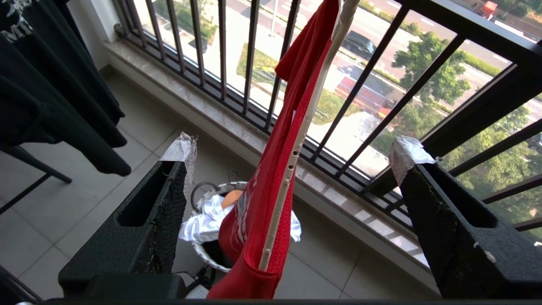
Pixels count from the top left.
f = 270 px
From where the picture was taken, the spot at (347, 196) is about 106 cm away.
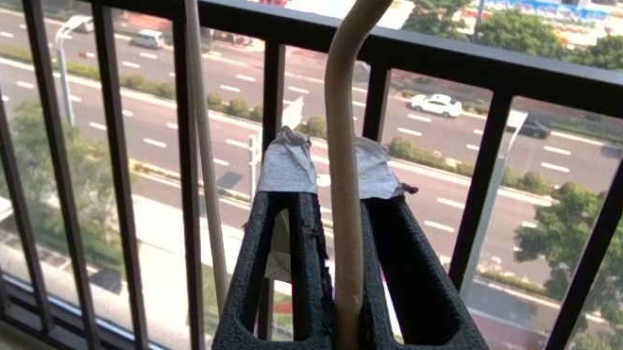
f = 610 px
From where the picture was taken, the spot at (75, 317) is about 115 cm away.
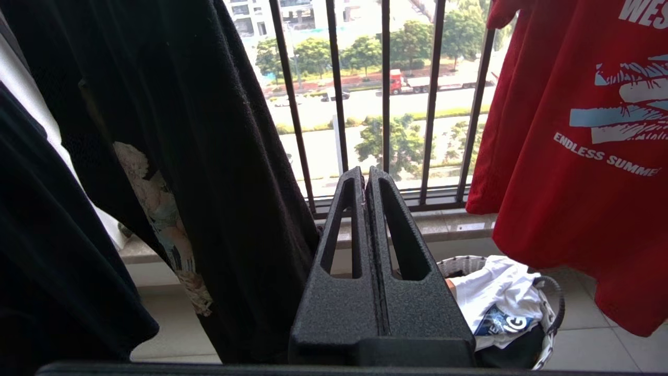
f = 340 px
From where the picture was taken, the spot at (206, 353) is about 107 cm away.
